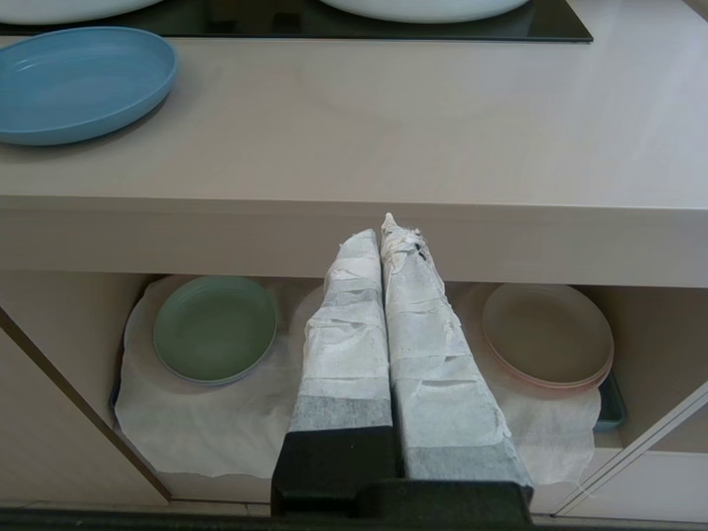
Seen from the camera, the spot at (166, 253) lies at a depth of 38 centimeters.
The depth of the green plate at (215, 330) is 75 centimeters.
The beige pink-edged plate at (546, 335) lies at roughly 73 centimeters from the camera.
